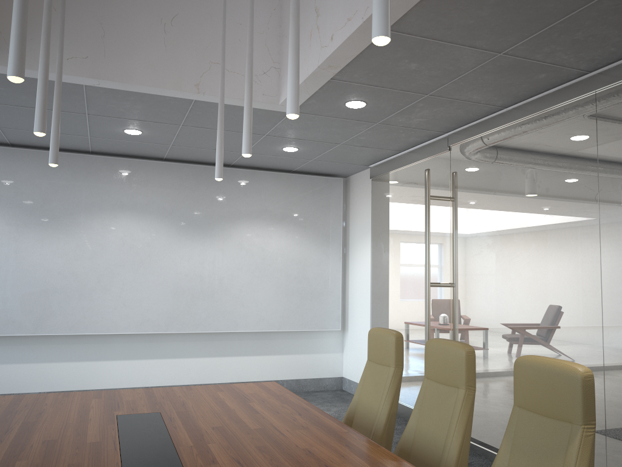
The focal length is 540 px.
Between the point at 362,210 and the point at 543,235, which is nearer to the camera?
the point at 543,235

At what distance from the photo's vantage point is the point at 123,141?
275 inches

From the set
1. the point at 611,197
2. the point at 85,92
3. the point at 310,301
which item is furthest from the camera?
the point at 310,301

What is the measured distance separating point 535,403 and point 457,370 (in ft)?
2.01

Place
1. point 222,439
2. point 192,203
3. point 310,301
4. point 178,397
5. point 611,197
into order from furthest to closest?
point 310,301, point 192,203, point 611,197, point 178,397, point 222,439

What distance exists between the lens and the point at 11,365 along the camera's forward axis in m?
7.14

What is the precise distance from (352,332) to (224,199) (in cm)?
290

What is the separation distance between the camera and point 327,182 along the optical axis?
8.77 meters

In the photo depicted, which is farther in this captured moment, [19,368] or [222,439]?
[19,368]

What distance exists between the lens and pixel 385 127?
612 centimetres

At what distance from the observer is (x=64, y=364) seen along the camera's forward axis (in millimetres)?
7372

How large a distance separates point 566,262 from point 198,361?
540cm

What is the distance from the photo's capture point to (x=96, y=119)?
19.7ft

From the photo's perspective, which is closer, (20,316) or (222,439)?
(222,439)

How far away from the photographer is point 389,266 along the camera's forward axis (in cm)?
751

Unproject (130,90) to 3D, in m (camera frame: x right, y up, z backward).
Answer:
(-1.69, 1.33, -5.05)

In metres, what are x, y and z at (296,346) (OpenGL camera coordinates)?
(-0.23, -1.80, -8.58)

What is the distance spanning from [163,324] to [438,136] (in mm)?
4550

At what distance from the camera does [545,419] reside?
2.50 meters

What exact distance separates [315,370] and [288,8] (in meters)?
5.59

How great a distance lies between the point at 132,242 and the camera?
7613mm

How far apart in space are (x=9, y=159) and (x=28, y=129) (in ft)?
3.09

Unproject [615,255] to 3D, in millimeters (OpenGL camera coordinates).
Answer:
(2375, -168, -4200)
